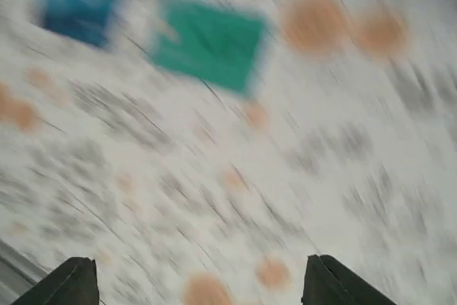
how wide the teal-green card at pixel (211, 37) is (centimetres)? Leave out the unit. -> 4.9
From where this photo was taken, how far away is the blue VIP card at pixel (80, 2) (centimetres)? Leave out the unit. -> 33.3
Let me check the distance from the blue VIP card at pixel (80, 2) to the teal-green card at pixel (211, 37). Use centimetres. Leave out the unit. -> 12.1
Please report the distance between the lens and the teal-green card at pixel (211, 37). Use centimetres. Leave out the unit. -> 28.6
